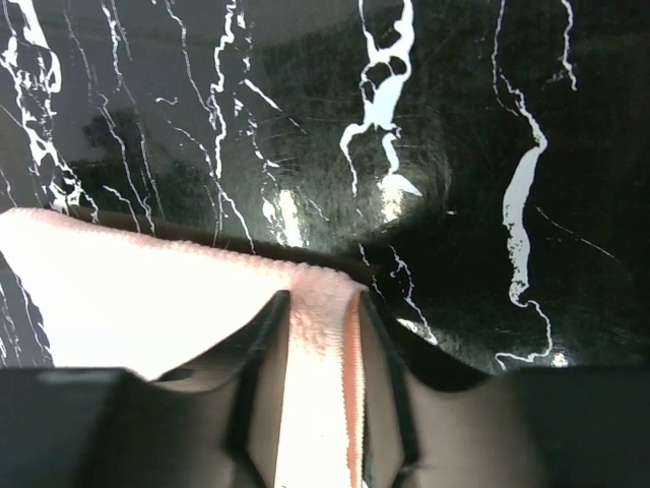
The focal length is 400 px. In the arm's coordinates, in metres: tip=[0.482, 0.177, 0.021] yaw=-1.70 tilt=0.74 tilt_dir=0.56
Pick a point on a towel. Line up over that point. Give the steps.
Towel: pixel (136, 302)
Spot straight below the gripper: (324, 299)
Gap right in the picture ≈ -0.113 m
Gap up in the picture ≈ -0.027 m
Picture right, in the arm's axes = (cos(yaw), sin(yaw)) = (cos(-1.70), sin(-1.70)) = (-0.129, -0.992)
Picture up, in the arm's axes = (-sin(yaw), cos(yaw)) = (0.992, -0.129)
Move = gap right × picture right + gap up × picture up = -0.113 × (-0.129, -0.992) + (-0.027) × (0.992, -0.129) = (-0.012, 0.116) m
Target = tip + move = (0.482, 0.177) + (-0.012, 0.116) = (0.470, 0.293) m
Distance to move = √((-0.012)² + 0.116²) = 0.117 m
Lined up before moving (within 0.02 m)? 0.117 ≥ 0.02, so no
